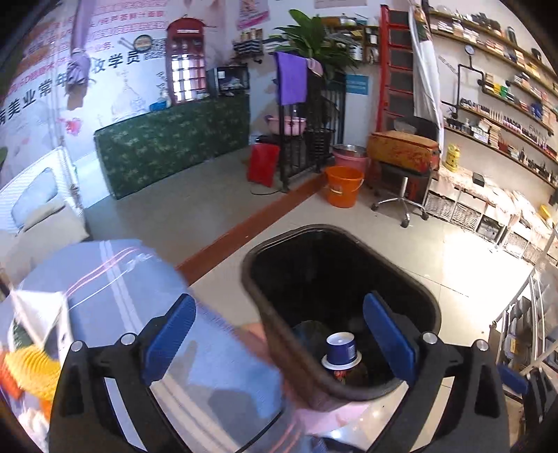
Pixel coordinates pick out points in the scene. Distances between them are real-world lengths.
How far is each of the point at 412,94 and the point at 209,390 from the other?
201.5 centimetres

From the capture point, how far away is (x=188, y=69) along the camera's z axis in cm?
185.5

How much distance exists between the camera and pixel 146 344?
62 millimetres

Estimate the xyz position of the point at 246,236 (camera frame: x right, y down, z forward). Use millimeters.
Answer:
(-206, 9, 1294)

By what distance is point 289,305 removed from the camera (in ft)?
1.559

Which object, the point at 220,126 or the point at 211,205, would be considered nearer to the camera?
the point at 211,205

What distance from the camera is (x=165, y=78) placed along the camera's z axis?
174.8cm

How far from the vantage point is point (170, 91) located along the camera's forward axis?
6.035 feet

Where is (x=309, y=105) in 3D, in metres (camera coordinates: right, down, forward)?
(0.276, -1.227, 1.746)

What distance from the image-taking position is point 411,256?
1.147 meters

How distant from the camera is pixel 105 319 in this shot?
0.186 m

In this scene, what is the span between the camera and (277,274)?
396 millimetres

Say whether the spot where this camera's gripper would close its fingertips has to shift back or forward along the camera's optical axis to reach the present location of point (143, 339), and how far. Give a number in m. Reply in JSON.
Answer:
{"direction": "back", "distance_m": 0.066}

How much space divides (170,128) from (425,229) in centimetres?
249.3

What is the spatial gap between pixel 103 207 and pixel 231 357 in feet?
7.385

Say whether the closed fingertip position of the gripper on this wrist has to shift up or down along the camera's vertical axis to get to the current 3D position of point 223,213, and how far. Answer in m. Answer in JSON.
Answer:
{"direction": "up", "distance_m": 0.169}

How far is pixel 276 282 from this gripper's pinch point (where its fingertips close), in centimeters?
28.0

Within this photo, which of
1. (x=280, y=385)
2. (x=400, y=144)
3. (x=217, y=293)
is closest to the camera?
(x=280, y=385)

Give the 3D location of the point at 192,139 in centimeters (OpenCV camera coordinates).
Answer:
(-95.7, -104.2, 202.7)

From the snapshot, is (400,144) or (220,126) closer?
(400,144)

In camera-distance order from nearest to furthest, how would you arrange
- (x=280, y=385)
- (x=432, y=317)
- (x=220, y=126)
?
(x=280, y=385) < (x=432, y=317) < (x=220, y=126)

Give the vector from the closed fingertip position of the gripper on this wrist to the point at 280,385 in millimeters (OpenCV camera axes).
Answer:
(1, 111, 39)

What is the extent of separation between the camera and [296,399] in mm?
365

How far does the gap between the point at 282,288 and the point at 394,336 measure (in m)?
0.362

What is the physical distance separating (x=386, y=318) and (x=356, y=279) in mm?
312

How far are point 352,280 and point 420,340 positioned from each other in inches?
13.24

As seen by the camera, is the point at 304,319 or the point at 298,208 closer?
the point at 304,319
